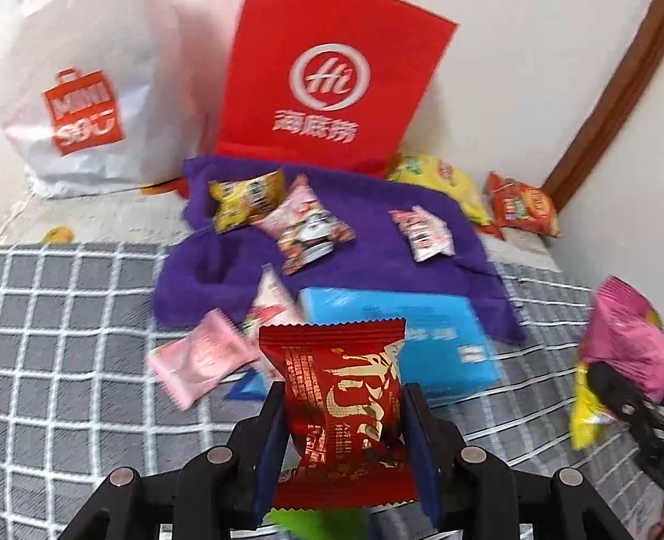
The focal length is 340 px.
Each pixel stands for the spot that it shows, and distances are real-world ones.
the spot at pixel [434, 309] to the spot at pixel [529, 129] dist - 52.3 centimetres.
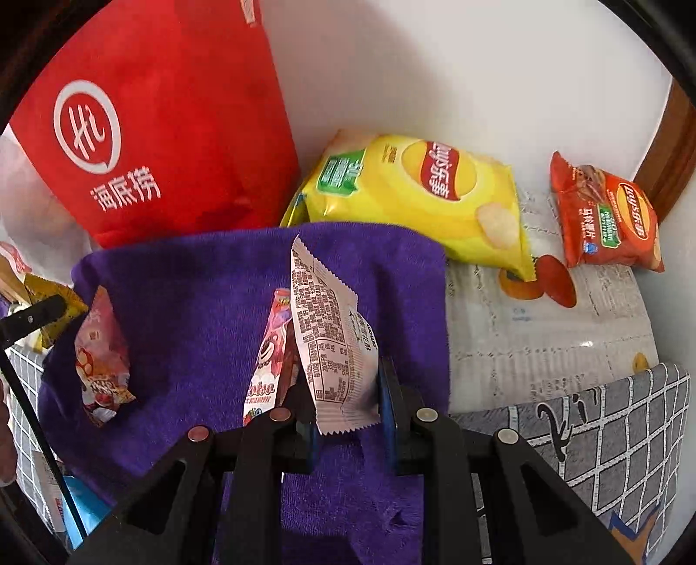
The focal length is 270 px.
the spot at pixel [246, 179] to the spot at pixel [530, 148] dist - 27.2 centimetres.
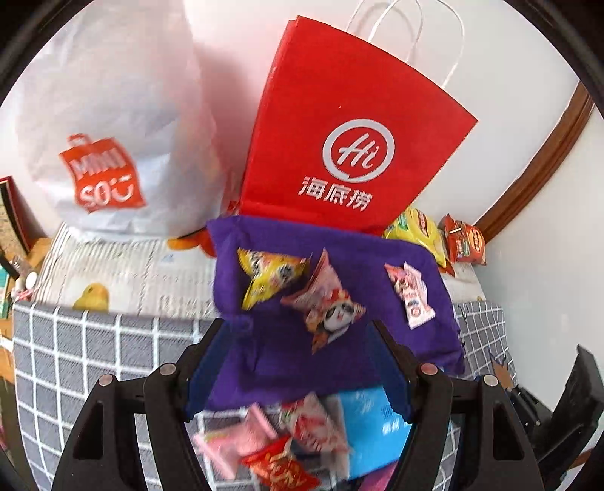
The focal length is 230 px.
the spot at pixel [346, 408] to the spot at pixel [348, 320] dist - 9.3 centimetres.
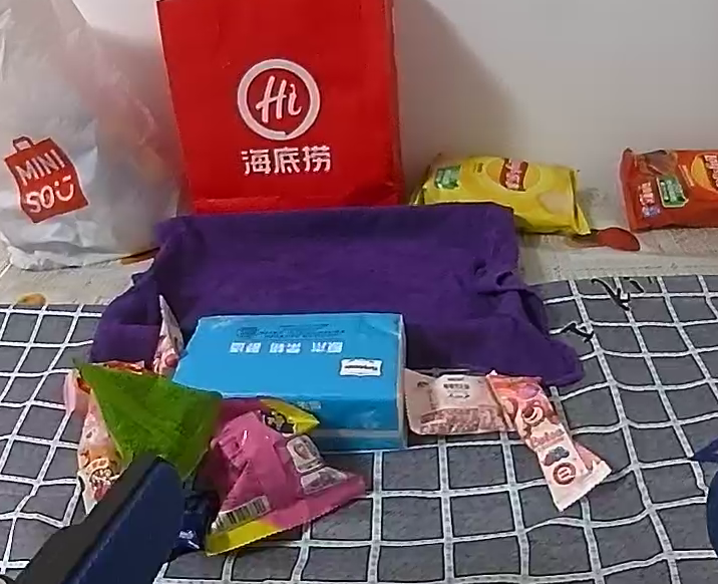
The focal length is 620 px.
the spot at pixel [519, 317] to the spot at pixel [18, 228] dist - 55.7 centimetres.
